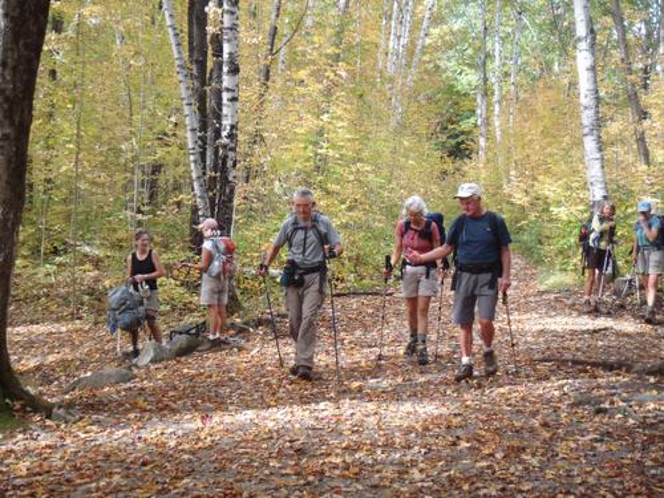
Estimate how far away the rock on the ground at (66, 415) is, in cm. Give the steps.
Edge pixels: (51, 412), (80, 418)
Real span ~ 28.1 cm
Apparent span = sqrt((80 - 51)**2 + (418 - 412)**2) = 30 px
Focal length ~ 670 px
Distance from the camera = focal length * real span / apparent span = 670 * 28.1 / 30 = 627.6 cm
